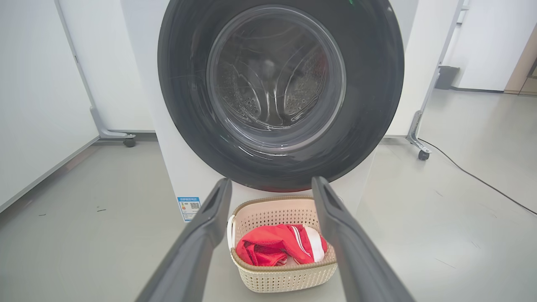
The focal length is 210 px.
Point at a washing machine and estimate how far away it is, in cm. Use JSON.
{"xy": [271, 74], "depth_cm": 49.1}
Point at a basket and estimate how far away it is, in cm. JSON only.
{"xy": [290, 210], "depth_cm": 60.3}
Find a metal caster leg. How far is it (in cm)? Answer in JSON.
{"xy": [411, 137], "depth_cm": 116.7}
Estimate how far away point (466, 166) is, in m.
1.024
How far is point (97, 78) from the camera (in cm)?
98.7
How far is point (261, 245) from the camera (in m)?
0.441
